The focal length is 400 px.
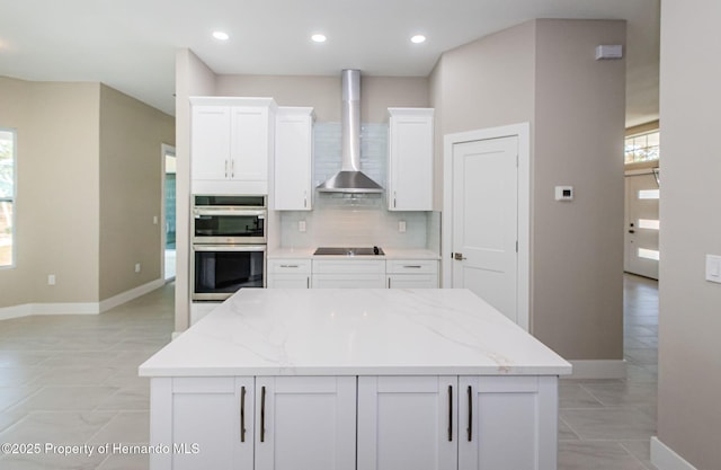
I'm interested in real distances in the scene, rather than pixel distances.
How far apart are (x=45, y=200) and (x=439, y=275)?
16.2 feet

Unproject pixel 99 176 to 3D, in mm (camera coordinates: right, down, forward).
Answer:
(-3325, -747, 5039)

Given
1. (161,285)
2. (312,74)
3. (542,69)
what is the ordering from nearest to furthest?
(542,69)
(312,74)
(161,285)

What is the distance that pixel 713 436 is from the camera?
5.76ft

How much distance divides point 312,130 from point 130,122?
310 centimetres

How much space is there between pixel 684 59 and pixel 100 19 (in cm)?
412

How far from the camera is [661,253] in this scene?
207 cm

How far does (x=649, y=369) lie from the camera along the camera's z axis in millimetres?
3416

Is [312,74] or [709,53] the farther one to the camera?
[312,74]

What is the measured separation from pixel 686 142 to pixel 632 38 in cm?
240

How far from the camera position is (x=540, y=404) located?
122 cm

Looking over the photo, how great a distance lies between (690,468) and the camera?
1.88 m

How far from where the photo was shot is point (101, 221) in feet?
16.7

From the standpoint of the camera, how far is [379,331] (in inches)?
59.6

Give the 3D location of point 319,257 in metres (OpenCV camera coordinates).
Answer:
(-0.41, 0.23, 3.96)

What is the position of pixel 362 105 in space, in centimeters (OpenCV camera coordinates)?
(2, -152, 465)

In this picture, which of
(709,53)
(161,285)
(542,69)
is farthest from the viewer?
(161,285)

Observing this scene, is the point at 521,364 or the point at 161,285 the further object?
the point at 161,285

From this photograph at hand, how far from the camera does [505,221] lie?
11.3 ft

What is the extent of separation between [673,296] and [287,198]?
3.34 meters

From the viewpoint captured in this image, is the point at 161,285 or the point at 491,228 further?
the point at 161,285

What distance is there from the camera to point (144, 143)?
20.1 ft

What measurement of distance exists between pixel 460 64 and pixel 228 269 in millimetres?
2983
